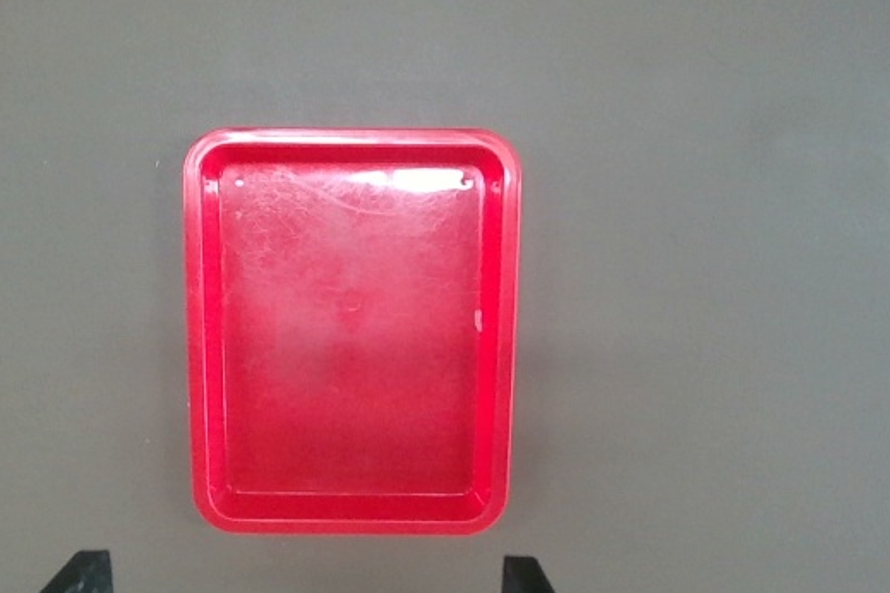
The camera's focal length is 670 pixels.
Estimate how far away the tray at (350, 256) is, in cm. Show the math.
Physical span: about 33.0 cm
Edges: (352, 131), (352, 532)
Apparent span = 532 - 131 = 401 px
Distance = focal length * physical span / apparent span = 670 * 33.0 / 401 = 55.1 cm
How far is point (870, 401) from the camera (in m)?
0.570
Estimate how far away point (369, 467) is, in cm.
58.2
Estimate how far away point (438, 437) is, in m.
0.578
